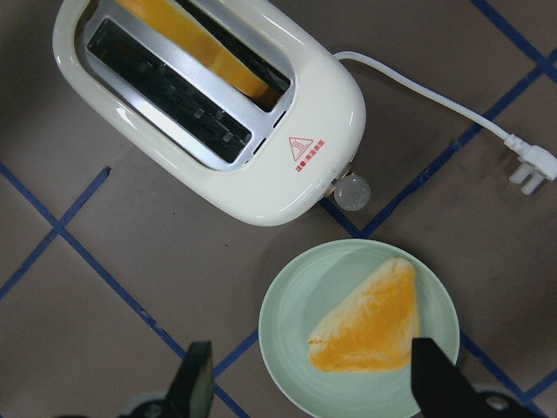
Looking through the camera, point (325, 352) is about 15.6 inches away.
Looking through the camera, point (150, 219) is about 17.6 inches away.
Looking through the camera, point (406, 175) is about 15.9 inches away.
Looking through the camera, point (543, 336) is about 15.7 inches away.
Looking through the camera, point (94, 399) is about 18.8 inches away.
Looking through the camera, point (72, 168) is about 17.9 inches away.
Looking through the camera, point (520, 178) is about 15.0 inches away.
